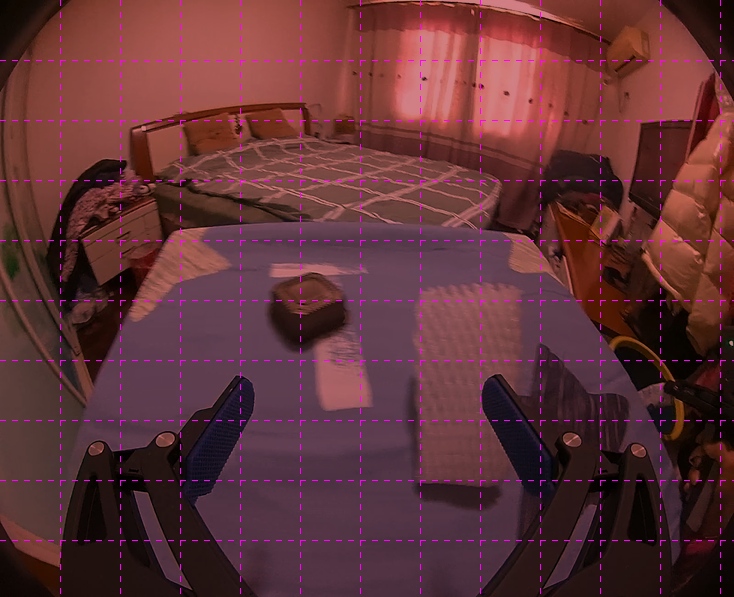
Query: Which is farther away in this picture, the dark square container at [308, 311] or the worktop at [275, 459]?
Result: dark square container
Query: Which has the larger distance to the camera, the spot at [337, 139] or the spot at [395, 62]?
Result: spot at [337, 139]
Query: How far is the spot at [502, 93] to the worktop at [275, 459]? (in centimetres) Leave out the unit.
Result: 326.5
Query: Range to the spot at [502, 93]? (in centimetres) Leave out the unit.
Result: 202.7
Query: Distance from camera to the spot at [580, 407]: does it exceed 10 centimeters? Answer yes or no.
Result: yes
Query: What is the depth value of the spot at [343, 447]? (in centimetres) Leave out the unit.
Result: 18.0
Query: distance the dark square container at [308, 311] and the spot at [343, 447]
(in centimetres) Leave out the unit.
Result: 12.0
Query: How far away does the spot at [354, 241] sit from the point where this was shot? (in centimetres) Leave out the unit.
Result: 38.7
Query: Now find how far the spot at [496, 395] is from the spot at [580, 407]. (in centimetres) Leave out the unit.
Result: 20.3
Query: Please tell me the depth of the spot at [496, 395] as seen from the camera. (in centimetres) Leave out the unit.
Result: 9.9
